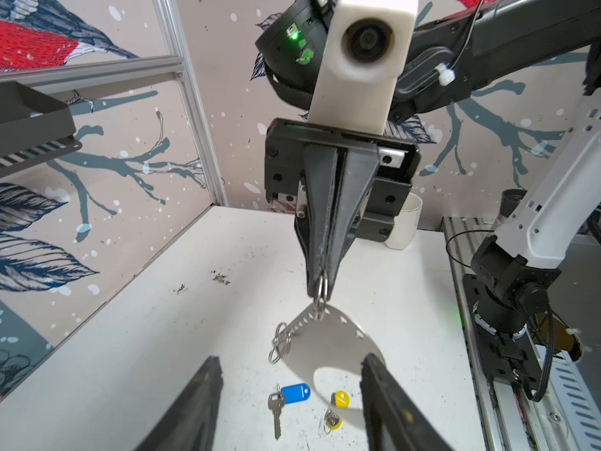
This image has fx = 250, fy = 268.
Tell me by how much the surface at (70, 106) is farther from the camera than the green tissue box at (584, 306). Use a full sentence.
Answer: I don't see a green tissue box.
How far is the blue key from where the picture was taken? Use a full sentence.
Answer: Along the camera's viewing axis, the blue key is 0.385m out.
